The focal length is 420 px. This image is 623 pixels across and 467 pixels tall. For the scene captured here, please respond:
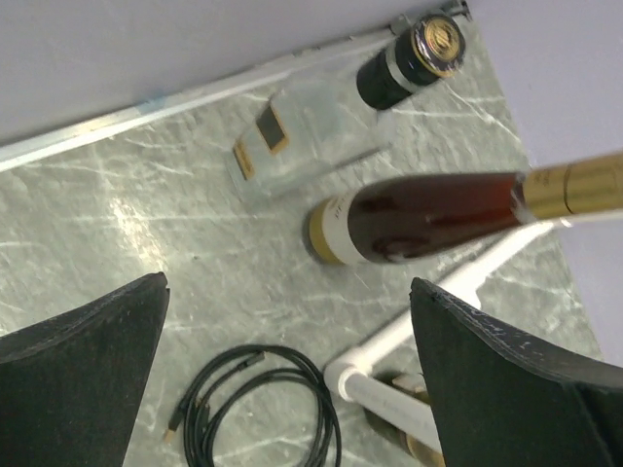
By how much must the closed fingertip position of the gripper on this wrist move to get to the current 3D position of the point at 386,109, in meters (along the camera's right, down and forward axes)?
(0.050, -0.086, 0.082)

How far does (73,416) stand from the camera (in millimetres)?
89

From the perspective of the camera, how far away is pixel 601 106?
514mm

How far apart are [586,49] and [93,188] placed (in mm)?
570

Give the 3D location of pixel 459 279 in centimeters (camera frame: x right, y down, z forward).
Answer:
(17.9, 5.6, 50.8)

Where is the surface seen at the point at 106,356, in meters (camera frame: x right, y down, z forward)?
(-0.051, 0.030, 0.102)

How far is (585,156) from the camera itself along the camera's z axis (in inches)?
21.68

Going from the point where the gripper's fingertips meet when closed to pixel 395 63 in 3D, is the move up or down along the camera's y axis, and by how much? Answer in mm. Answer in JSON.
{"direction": "up", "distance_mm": 98}

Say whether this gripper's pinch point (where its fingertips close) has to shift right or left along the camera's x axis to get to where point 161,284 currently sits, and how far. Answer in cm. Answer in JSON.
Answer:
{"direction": "left", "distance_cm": 4.3}

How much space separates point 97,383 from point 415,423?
27.3 cm

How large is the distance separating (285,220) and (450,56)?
284 millimetres

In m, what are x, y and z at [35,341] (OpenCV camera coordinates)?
(-0.056, 0.022, 0.083)

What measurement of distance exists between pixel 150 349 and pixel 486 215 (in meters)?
0.204

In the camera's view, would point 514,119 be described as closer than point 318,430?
No

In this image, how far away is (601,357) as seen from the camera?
0.642 metres

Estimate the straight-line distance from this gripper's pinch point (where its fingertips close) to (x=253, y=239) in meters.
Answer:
0.290

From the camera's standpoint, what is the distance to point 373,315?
19.06 inches

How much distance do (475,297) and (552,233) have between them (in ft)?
0.666

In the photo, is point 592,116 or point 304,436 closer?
point 304,436

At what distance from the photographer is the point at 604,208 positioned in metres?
0.199

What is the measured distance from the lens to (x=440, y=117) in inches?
21.60

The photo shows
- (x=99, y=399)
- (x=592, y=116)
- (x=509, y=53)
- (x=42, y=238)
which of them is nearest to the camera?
(x=99, y=399)

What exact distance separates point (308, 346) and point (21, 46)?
1.154 feet

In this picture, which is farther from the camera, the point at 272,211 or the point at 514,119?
the point at 514,119

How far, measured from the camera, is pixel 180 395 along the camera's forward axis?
0.393 m

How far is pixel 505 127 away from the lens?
1.953 ft

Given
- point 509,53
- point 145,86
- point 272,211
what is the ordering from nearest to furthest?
point 145,86 → point 272,211 → point 509,53
